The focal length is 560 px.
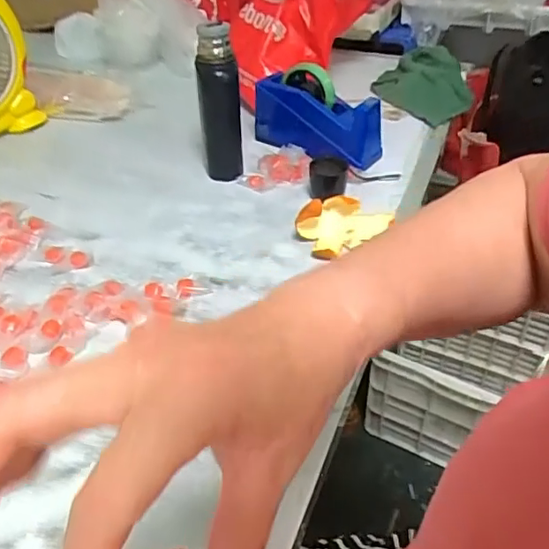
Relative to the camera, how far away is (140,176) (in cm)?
85.1

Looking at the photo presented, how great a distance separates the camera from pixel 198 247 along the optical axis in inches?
27.55

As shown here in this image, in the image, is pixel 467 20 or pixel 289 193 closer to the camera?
pixel 289 193

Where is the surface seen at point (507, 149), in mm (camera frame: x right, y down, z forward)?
(349, -187, 833)

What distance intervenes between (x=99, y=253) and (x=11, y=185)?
228 mm

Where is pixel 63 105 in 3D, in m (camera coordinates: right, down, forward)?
(-0.388, -0.312, 1.025)

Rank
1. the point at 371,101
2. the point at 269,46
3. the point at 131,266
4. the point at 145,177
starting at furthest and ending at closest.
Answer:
the point at 269,46
the point at 145,177
the point at 371,101
the point at 131,266

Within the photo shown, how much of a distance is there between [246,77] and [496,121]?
428mm

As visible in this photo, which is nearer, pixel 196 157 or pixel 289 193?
pixel 289 193

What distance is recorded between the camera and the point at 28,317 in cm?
58.5

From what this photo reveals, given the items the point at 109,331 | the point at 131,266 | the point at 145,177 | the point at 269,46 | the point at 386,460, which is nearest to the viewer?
the point at 109,331

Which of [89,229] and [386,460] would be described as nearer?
[89,229]

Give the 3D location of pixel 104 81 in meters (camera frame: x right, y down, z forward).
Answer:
(-0.301, -0.341, 0.984)

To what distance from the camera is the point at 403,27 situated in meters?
1.28

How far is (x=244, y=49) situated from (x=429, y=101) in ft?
1.13

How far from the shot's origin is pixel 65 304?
1.969 ft

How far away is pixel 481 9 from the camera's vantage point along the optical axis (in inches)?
47.34

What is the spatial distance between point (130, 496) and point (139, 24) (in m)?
1.23

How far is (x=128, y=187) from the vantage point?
0.82 metres

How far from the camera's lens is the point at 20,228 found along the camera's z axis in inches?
27.80

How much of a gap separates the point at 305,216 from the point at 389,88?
0.47 meters

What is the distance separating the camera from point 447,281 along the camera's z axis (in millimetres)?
293

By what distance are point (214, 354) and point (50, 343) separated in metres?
0.44
